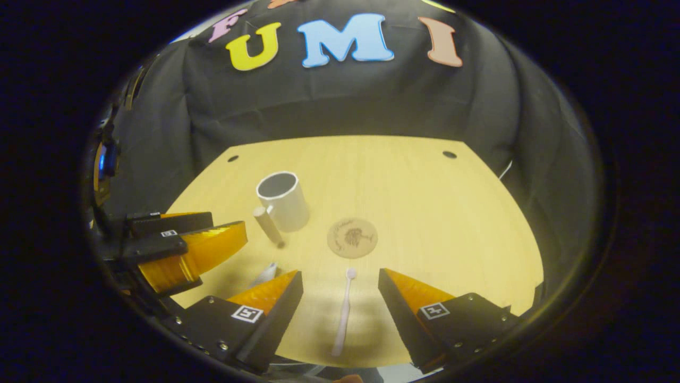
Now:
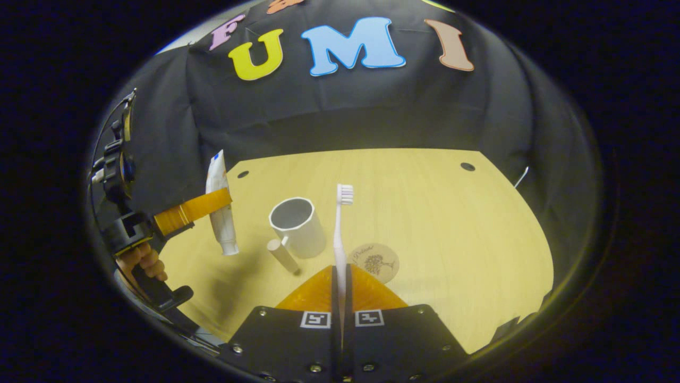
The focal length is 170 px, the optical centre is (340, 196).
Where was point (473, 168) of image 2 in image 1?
[454, 156]
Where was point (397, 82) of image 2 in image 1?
[385, 74]
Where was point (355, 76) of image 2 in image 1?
[345, 68]
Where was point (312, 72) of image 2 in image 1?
[304, 64]
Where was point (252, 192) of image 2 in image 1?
[241, 175]
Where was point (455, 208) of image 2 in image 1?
[435, 190]
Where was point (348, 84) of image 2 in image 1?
[338, 76]
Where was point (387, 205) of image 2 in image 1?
[368, 185]
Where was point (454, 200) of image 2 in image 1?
[434, 183]
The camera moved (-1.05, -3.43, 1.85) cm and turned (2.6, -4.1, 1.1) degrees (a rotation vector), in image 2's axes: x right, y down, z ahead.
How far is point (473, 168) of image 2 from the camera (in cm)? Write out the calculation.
Match in image 1: (454, 156)
Lens distortion: too large to triangulate
Depth by eye ≈ 42.0 cm
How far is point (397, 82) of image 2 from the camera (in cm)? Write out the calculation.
Match in image 1: (385, 74)
Lens distortion: too large to triangulate
Depth by eye ≈ 43.9 cm
